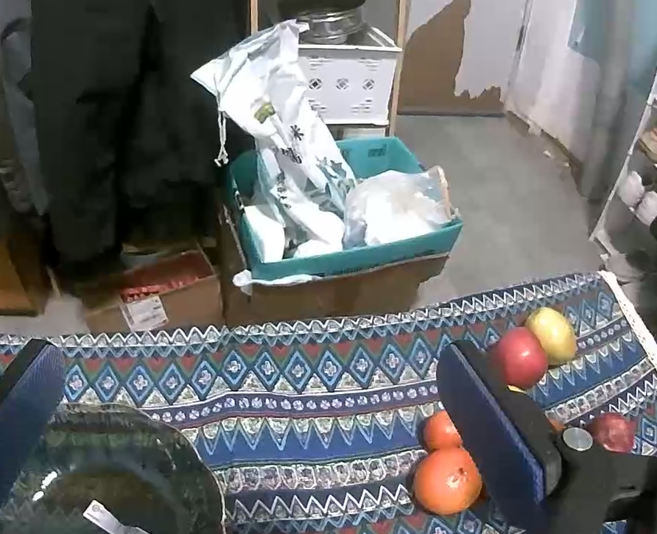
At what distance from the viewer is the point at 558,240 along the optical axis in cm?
130.7

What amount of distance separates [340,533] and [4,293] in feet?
2.707

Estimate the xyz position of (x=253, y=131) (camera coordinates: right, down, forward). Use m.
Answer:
(-0.097, -0.179, 0.574)

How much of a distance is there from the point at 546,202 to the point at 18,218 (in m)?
1.536

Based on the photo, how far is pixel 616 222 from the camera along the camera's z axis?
1250 mm

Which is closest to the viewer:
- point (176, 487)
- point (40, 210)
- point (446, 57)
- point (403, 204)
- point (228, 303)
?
point (176, 487)

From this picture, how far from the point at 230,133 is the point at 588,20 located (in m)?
1.606

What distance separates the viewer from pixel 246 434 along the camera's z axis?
39.8 centimetres

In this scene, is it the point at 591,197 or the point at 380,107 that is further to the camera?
the point at 591,197

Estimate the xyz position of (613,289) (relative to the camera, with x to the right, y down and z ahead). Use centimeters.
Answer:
(44.2, 4.7, 59.6)

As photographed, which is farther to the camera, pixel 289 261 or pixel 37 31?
pixel 289 261

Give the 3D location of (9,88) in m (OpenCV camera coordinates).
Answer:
(-0.402, -0.223, 0.437)

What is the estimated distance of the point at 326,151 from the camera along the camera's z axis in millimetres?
759

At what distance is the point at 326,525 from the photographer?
0.358 metres

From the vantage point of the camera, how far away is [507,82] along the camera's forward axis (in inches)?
71.61

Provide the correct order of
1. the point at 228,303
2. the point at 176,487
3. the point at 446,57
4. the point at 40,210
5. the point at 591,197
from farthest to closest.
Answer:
the point at 446,57 > the point at 591,197 > the point at 228,303 > the point at 40,210 > the point at 176,487

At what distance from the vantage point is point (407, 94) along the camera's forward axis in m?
1.744

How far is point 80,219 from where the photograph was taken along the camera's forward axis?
0.561 meters

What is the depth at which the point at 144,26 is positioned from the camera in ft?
1.611

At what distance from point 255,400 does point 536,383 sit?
12.23 inches

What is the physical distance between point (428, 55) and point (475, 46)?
22.8 centimetres

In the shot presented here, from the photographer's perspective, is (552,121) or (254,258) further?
(552,121)

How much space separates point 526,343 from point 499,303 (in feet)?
0.351
